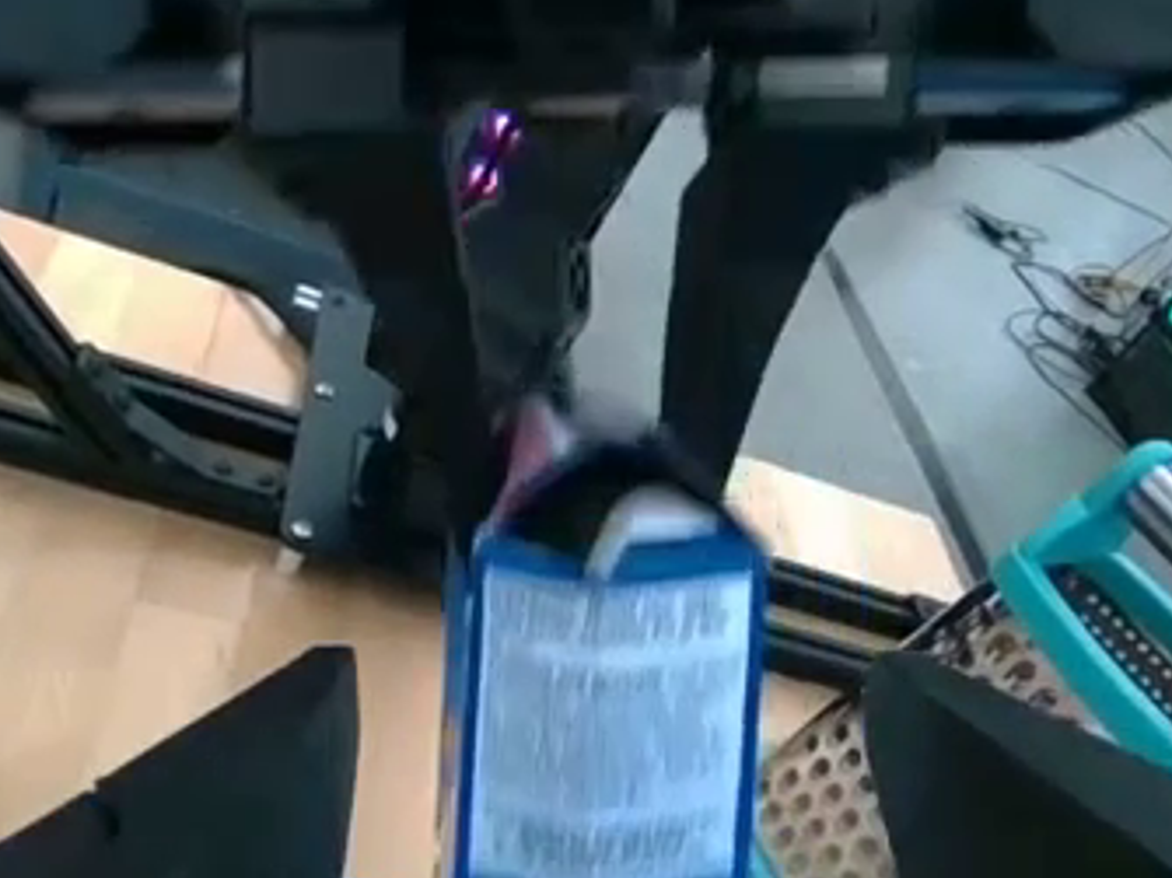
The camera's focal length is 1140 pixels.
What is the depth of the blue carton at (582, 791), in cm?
14.8
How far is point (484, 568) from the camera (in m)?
0.141
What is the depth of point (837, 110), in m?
0.157
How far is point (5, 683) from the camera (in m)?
0.435
